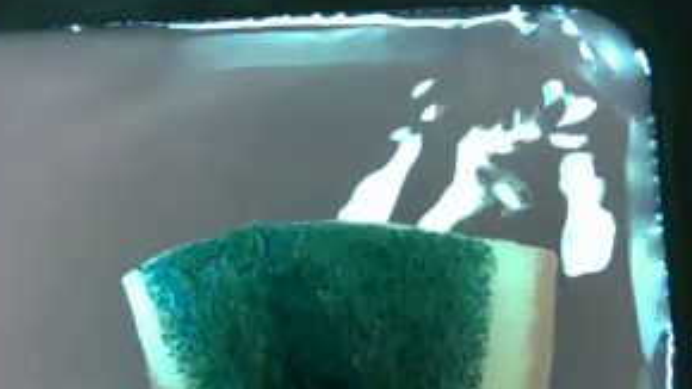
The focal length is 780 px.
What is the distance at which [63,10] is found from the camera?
0.158m

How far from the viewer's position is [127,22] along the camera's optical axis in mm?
161

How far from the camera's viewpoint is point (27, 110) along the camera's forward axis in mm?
158

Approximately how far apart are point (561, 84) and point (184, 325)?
93 millimetres

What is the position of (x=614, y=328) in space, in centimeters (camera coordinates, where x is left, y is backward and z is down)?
(-5.2, -14.8, 2.6)

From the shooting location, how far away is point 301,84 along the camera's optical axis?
158 millimetres

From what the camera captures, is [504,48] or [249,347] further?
[504,48]

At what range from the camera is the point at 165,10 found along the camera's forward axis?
0.521ft

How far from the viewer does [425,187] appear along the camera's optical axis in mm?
154

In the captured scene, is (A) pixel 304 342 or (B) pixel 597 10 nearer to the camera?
(A) pixel 304 342

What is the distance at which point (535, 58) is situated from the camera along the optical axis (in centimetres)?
15.9

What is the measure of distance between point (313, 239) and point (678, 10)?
0.085 meters

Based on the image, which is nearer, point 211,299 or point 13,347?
point 211,299

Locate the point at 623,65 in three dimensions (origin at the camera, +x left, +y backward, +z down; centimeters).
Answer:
(-5.5, -15.8, -2.5)

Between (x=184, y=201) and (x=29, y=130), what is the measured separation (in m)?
0.035

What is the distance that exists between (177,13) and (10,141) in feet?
0.139

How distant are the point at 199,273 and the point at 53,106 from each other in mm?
73

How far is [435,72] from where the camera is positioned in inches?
6.24

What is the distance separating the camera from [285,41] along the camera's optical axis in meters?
0.160

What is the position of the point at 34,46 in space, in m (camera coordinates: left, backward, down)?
(0.063, -0.160, -0.030)
